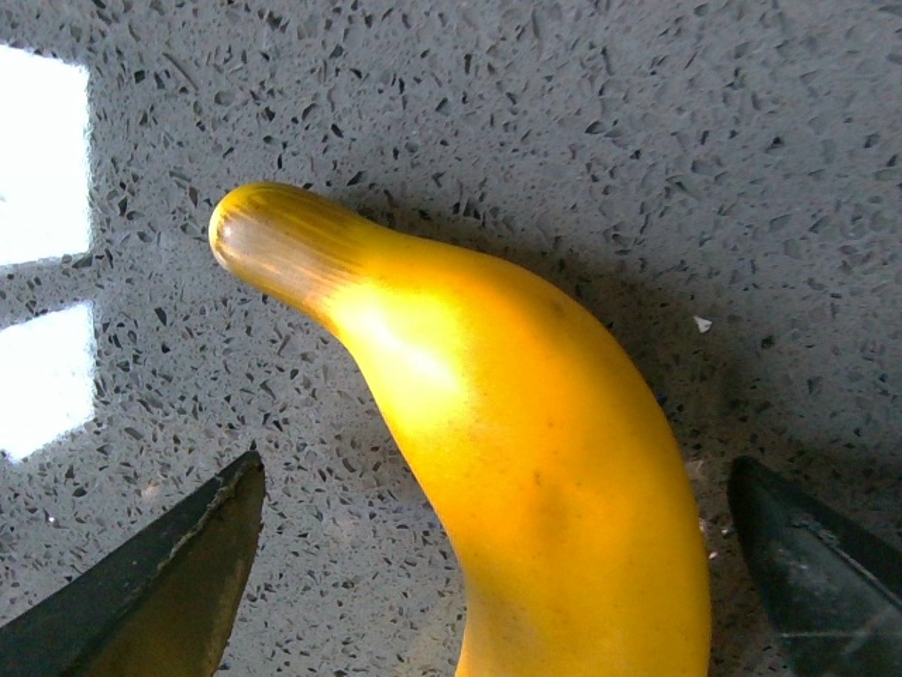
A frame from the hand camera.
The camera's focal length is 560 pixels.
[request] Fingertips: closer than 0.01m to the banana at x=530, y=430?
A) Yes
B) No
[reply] B)
